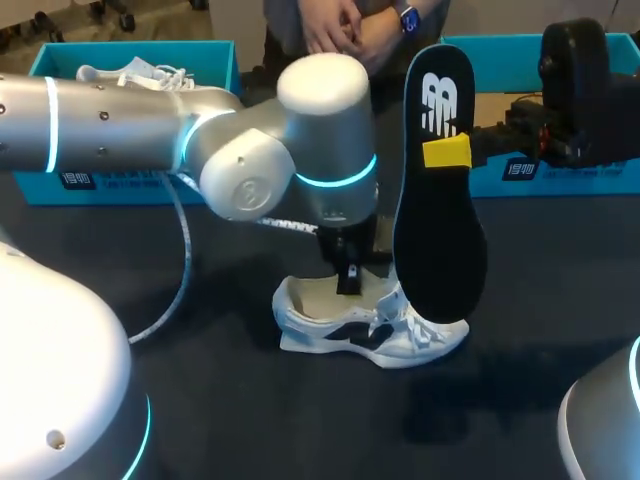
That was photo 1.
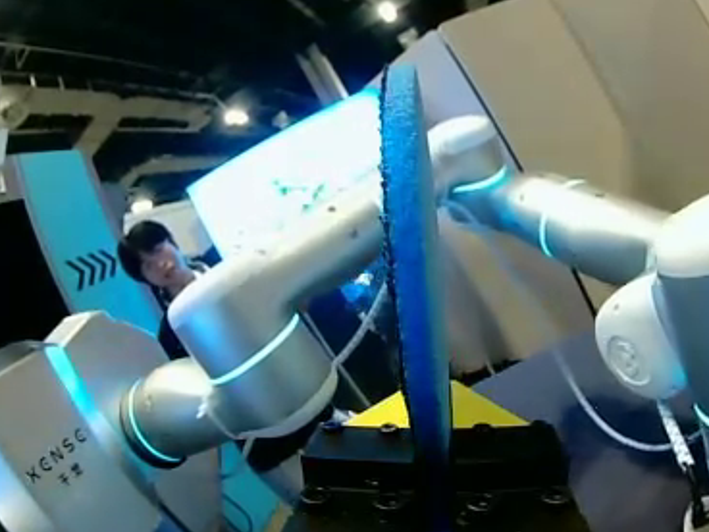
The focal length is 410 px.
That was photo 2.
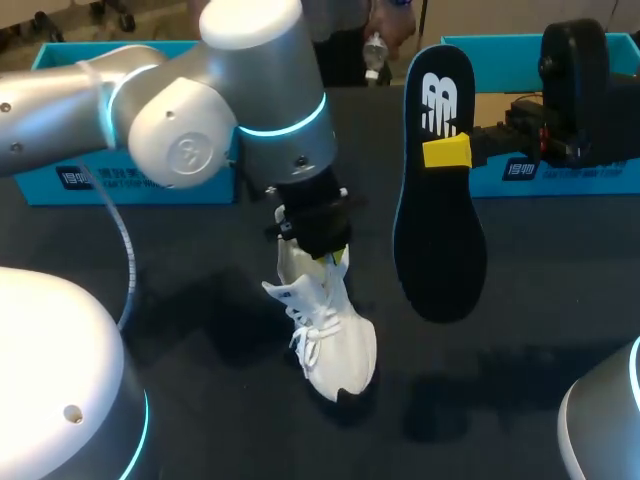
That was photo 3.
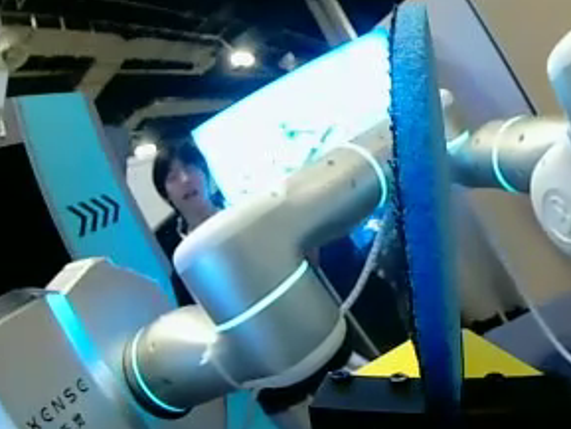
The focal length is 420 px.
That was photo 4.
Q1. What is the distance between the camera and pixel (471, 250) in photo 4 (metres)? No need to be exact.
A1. 2.1 m

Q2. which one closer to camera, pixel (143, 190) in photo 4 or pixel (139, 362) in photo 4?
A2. Pixel (139, 362) in photo 4

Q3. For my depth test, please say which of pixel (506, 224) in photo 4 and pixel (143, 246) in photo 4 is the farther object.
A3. Pixel (143, 246) in photo 4

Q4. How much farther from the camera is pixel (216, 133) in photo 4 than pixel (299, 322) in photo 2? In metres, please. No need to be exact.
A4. 1.5 m

